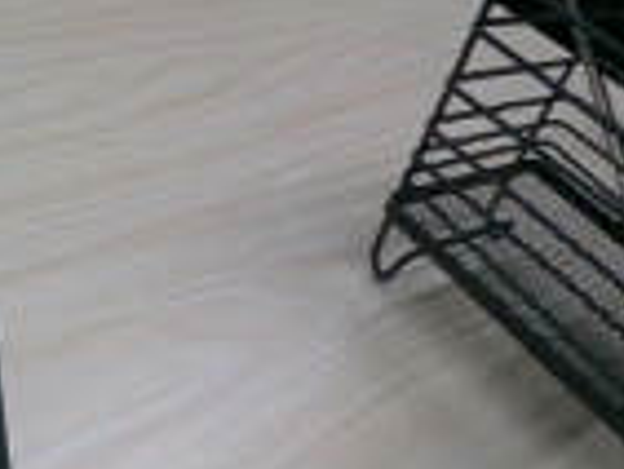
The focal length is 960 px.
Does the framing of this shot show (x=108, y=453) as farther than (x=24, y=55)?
No

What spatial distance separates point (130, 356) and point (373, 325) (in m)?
0.08

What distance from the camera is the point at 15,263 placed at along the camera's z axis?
0.28 metres

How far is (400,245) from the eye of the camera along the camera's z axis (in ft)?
1.12

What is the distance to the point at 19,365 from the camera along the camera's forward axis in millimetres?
250

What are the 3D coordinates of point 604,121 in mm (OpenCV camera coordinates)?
(82, -31, 266)

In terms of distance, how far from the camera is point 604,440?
0.29 meters

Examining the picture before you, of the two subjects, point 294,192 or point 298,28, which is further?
point 298,28

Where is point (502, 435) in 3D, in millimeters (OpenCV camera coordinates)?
(56, 59, 279)

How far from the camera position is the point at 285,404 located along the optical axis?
0.27m

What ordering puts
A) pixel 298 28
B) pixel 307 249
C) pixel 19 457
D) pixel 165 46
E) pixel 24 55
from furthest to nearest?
pixel 298 28, pixel 165 46, pixel 24 55, pixel 307 249, pixel 19 457

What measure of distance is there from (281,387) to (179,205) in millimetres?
83

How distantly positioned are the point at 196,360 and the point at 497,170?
0.431 ft

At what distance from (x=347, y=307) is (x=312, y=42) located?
0.18 m

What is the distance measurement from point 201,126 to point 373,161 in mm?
69

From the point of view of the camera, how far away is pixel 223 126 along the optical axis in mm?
369

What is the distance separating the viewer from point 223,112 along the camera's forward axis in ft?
1.24

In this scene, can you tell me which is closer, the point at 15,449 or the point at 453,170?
the point at 15,449

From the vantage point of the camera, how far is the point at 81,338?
26.3 cm

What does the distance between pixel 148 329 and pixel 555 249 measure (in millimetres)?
166

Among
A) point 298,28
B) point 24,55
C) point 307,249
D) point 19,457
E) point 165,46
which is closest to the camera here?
point 19,457

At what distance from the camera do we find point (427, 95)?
44.3cm

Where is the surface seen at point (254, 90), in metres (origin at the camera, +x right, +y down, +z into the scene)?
(-0.023, -0.059, 0.398)
